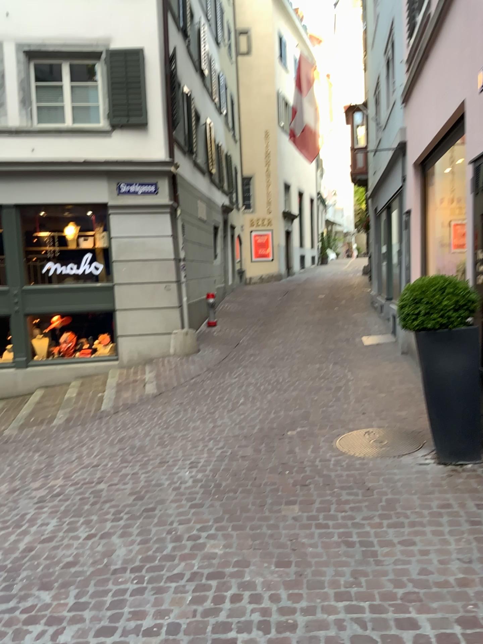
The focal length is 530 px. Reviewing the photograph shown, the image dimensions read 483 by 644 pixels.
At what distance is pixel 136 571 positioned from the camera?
2.76 meters

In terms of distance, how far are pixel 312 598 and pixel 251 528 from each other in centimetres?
76

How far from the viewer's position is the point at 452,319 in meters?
3.68

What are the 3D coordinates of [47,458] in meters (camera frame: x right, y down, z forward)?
(-1.79, 1.33, 4.98)

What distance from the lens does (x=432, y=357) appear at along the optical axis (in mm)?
3785

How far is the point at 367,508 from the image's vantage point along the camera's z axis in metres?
3.20

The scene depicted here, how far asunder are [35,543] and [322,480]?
73.6 inches

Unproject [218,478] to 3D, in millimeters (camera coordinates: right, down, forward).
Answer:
(-158, 1196, 3922)

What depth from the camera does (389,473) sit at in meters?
3.69

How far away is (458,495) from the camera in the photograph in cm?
325

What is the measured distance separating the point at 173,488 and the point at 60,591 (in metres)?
1.26

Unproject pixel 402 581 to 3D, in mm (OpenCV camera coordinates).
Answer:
(739, 1214, 2439)

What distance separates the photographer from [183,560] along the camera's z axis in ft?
9.19

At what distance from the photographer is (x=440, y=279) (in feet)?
12.9

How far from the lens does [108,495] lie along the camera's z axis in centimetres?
385

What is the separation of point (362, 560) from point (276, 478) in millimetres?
1220
